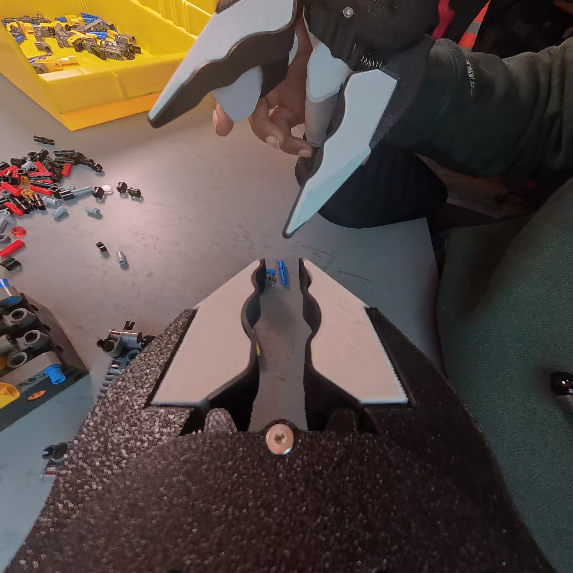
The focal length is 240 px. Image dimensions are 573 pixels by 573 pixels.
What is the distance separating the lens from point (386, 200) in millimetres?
259

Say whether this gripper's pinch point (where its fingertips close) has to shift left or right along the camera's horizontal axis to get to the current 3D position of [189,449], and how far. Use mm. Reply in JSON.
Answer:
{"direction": "left", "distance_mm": 20}

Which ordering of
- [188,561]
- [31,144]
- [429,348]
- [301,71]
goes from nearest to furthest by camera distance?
1. [188,561]
2. [301,71]
3. [429,348]
4. [31,144]

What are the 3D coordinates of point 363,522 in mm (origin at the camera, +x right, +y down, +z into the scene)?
(13, 40, 41)

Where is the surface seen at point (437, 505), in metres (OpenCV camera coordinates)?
(0.027, 0.039, 0.043)

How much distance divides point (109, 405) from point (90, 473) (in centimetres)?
1.5

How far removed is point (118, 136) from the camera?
0.859 ft

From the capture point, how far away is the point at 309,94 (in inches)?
6.19

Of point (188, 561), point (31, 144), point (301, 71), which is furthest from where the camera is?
point (31, 144)

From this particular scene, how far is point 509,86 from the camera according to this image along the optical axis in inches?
8.51

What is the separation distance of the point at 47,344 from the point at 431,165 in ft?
6.54

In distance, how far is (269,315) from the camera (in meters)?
0.19

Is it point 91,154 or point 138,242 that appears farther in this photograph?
point 91,154

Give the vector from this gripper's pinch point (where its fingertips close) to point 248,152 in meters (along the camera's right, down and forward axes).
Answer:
(-0.046, -0.148, 0.138)

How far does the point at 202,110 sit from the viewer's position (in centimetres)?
31.7

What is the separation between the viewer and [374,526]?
0.04 metres

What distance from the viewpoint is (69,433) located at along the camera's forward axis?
0.13 meters

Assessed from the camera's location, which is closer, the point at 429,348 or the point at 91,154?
the point at 429,348

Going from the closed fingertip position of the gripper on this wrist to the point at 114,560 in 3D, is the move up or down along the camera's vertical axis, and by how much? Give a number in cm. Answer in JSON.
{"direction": "down", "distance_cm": 5.7}

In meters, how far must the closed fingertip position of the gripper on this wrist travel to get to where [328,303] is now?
0.06

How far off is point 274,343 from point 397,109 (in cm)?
16.1

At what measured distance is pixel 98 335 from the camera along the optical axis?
15.9 centimetres

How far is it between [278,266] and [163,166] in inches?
6.57

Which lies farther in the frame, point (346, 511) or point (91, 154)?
point (91, 154)

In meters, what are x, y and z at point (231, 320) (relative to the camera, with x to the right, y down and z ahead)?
(-0.021, 0.013, 0.090)

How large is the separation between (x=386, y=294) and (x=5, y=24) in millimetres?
599

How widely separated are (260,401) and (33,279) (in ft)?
0.59
